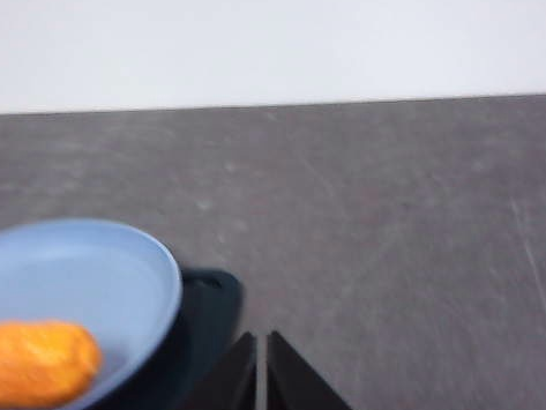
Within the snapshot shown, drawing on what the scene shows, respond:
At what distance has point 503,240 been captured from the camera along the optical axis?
42.4cm

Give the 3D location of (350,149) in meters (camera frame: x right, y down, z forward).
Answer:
(0.087, -0.062, 0.590)

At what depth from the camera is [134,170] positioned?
0.566 m

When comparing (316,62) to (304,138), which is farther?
(316,62)

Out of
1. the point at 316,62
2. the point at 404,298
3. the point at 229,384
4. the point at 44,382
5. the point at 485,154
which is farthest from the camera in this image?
the point at 316,62

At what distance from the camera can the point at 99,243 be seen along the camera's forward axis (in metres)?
0.402

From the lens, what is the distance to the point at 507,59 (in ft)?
2.264

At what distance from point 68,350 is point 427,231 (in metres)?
0.298

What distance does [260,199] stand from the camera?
19.70 inches

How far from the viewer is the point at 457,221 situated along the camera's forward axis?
45.3 cm

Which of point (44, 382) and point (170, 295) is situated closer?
point (44, 382)

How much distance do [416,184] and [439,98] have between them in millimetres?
255

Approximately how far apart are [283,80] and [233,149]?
16.1 centimetres

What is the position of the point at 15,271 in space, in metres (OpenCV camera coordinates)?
(-0.195, 0.051, 0.390)

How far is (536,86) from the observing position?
706 millimetres

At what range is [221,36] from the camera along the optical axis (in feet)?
2.252

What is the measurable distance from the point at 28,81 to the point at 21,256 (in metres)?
0.417

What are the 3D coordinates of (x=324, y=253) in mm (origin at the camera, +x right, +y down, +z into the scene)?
(42, 39, 418)

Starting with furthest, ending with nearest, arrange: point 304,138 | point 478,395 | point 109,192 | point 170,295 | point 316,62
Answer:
1. point 316,62
2. point 304,138
3. point 109,192
4. point 170,295
5. point 478,395

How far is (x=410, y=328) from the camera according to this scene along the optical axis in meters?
0.343

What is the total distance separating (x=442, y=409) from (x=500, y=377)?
0.147ft

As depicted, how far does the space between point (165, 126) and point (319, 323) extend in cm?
41.2

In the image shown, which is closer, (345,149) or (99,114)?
(345,149)
